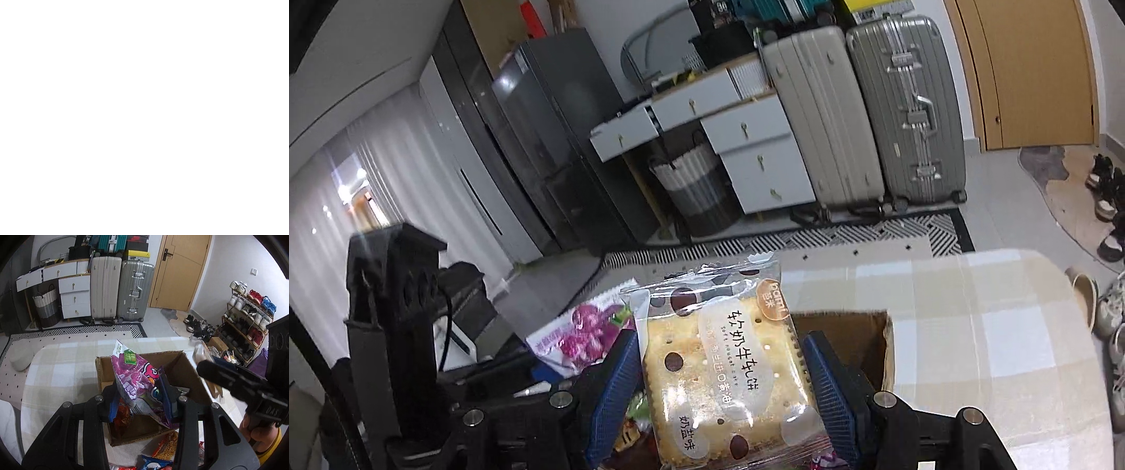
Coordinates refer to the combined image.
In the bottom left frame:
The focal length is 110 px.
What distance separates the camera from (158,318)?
1.773m

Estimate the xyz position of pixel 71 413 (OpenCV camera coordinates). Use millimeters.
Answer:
(-50, 45, 58)

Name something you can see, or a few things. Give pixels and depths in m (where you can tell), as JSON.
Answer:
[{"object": "table", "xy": [59, 361], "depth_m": 0.333}, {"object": "wooden door", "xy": [180, 271], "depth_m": 1.720}, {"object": "shoe rack", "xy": [249, 320]}, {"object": "purple snack bag", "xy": [134, 378], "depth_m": 0.110}, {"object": "open cardboard box", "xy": [182, 368]}]

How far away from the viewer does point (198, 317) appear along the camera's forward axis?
2.284m

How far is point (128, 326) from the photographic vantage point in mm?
1361

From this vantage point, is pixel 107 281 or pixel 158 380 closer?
pixel 158 380

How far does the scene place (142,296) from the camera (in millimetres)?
1249

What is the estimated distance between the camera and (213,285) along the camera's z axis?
1.773 m

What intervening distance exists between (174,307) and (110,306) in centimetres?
159.8

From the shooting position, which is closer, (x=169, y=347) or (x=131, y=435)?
(x=131, y=435)

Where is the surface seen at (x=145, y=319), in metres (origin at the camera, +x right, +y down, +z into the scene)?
(0.046, -0.439, 1.619)

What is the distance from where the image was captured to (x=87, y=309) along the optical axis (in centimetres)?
117.6

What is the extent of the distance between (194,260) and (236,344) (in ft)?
5.997

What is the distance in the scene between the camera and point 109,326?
129.3 centimetres

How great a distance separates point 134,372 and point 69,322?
153.4cm

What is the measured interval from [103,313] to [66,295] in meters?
0.534

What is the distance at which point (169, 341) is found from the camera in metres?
0.547

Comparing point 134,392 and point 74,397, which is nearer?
point 134,392
